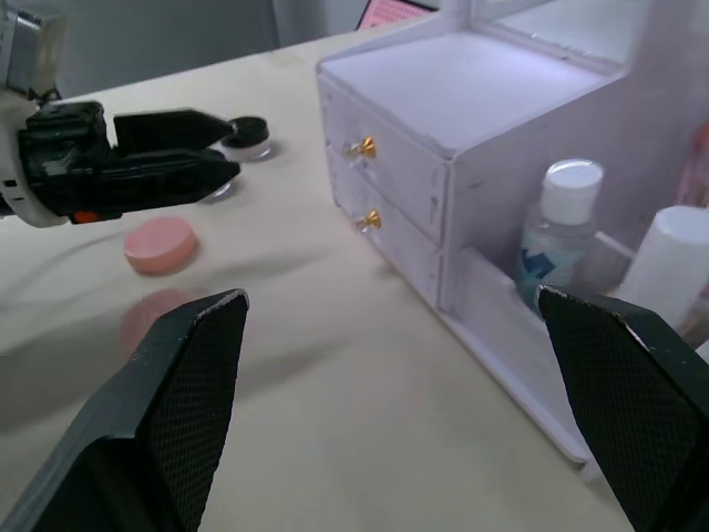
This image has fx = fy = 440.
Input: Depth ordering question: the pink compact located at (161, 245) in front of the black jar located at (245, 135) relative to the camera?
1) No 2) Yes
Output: 2) Yes
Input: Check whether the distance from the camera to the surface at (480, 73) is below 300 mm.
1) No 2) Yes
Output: 2) Yes
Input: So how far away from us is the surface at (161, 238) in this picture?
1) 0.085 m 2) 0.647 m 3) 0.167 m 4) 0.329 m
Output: 4) 0.329 m
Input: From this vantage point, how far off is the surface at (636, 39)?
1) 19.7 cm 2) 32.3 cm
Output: 1) 19.7 cm
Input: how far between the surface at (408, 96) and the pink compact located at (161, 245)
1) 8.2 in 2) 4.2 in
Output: 1) 8.2 in
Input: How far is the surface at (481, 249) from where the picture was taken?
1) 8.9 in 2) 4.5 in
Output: 1) 8.9 in
